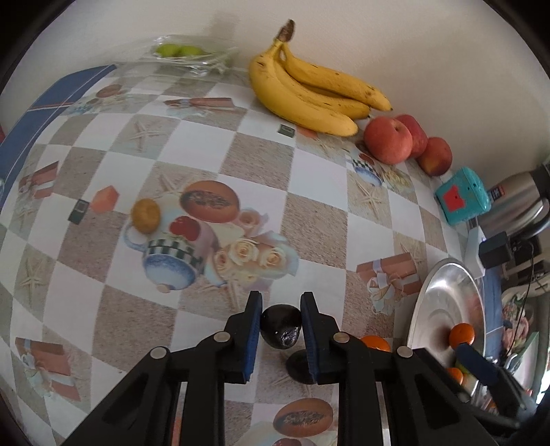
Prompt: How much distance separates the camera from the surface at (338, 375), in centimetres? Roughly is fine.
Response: Around 6 cm

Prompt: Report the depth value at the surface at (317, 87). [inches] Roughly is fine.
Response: Around 10 in

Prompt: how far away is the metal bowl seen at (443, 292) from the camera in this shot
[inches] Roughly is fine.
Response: Around 9 in

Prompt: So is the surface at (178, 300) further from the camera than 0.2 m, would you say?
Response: No

